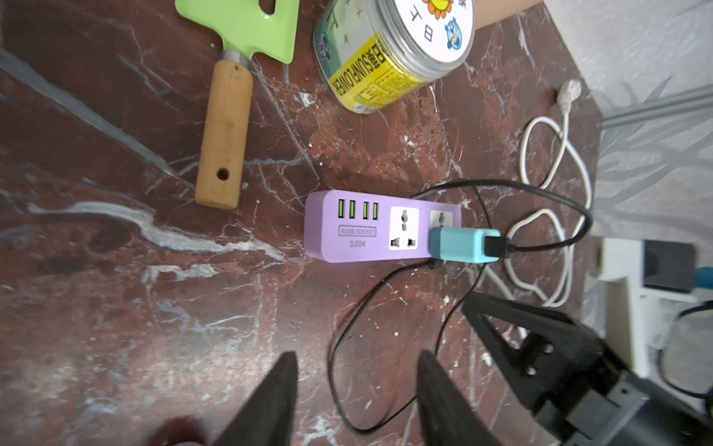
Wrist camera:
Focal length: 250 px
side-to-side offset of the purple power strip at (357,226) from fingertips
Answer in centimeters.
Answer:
right 0.2
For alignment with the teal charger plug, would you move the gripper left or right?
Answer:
right
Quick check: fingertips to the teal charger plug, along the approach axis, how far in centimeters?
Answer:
11.6
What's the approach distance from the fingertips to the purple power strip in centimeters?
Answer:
10.3
